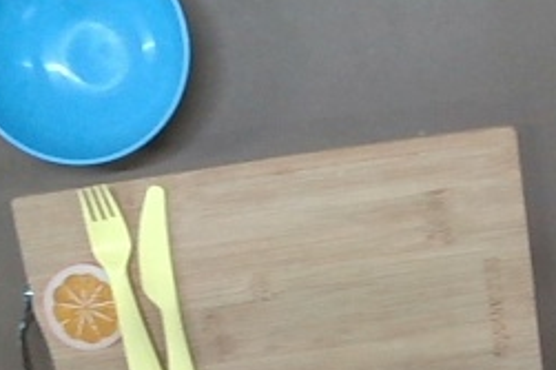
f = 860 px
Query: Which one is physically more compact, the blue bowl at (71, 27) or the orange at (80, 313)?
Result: the orange
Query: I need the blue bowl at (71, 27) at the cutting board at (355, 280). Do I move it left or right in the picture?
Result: right
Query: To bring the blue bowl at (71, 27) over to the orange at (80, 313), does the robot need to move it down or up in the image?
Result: down
